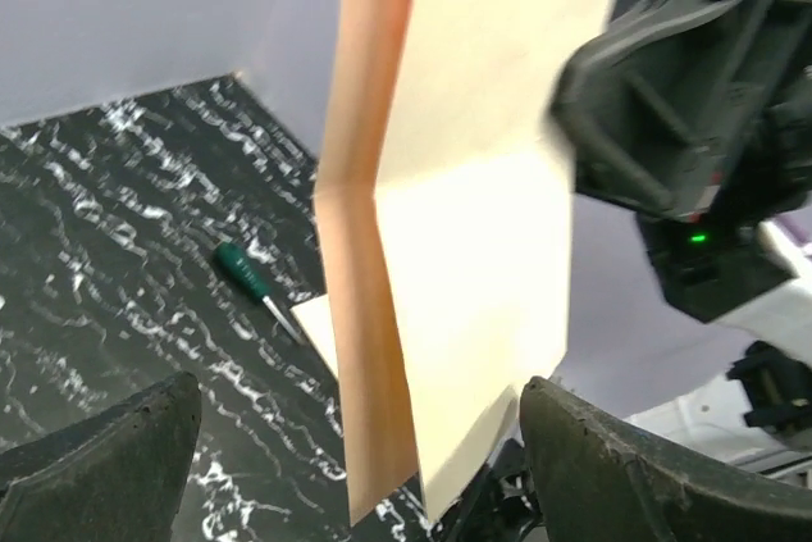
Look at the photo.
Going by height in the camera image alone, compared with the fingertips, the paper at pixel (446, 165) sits higher.
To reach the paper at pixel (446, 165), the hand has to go right.
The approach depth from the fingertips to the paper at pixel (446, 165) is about 2 cm.
